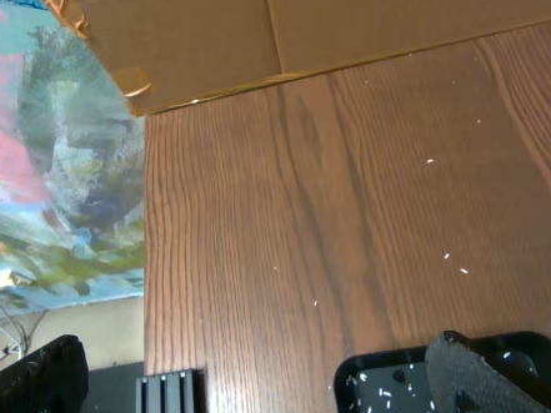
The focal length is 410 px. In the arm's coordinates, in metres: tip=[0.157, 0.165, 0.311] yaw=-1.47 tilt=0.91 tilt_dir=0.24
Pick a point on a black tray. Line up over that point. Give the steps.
Black tray: pixel (385, 403)
Going straight down, the gripper lands at: (311, 393)
Error right in the picture ≈ 0.067 m
Error up in the picture ≈ -0.008 m
Picture right, in the arm's axes = (cos(yaw), sin(yaw)) = (cos(-1.47), sin(-1.47)) = (0.101, -0.995)
Picture up, in the arm's axes = (-sin(yaw), cos(yaw)) = (0.995, 0.101)
Move = error right × picture right + error up × picture up = 0.067 × (0.101, -0.995) + (-0.008) × (0.995, 0.101) = (-0.001, -0.067) m
New position = tip + move = (0.157, 0.165) + (-0.001, -0.067) = (0.156, 0.098) m
Distance to move = √((-0.001)² + (-0.067)²) = 0.067 m
Lined up before the move (within 0.02 m)? 0.067 ≥ 0.02, so no
